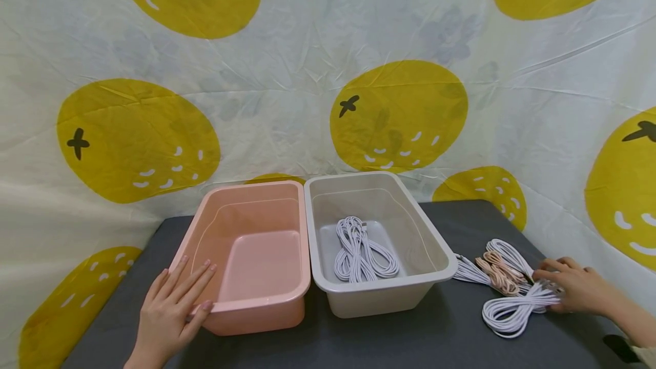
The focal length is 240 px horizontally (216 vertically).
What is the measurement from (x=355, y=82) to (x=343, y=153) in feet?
0.66

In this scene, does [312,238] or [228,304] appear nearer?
[228,304]

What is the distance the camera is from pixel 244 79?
533mm

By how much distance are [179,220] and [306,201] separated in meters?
0.51

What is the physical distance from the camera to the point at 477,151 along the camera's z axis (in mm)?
644

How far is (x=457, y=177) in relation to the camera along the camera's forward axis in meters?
0.70

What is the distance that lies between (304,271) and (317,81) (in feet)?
1.43

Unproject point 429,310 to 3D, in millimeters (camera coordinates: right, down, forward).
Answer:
(211, 279, 475)

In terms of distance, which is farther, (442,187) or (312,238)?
(442,187)

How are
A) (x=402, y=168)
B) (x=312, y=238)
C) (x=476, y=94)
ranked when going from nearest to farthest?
(x=312, y=238) < (x=476, y=94) < (x=402, y=168)

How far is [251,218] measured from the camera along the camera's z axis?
0.65 meters

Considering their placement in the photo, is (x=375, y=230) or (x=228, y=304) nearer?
(x=228, y=304)

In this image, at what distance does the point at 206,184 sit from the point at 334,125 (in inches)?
16.47

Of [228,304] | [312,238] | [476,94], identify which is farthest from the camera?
[476,94]

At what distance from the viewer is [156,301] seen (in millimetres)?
328

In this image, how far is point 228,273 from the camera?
0.57m

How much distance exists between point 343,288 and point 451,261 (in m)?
0.17

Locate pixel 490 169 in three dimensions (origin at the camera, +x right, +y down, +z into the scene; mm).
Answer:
(471, -43, 674)

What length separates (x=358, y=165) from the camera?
2.251 ft

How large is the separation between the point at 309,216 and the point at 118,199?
510 mm

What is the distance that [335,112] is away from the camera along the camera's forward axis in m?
0.58

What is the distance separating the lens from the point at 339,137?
0.63m

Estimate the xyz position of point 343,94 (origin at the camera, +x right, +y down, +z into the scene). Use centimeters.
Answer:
(4.9, -22.8, 55.4)
